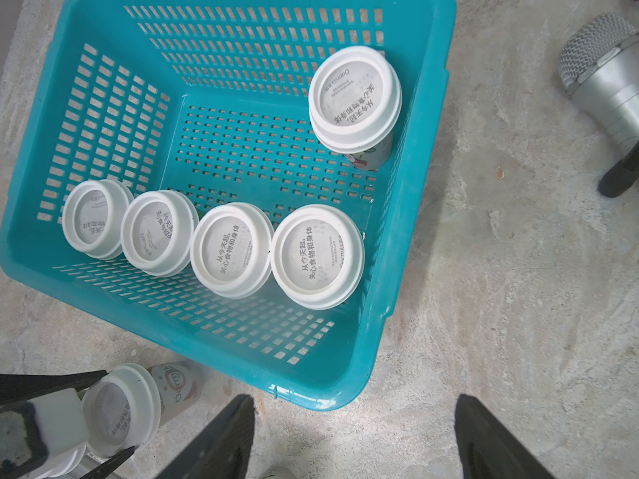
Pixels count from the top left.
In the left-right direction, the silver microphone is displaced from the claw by 181 mm to the right.
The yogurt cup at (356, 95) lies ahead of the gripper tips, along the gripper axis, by 178 mm.
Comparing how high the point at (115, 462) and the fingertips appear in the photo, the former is lower.
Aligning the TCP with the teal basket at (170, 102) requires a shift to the left.
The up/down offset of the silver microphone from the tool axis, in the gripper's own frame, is 111 mm up.
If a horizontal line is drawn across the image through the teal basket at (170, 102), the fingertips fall below it.
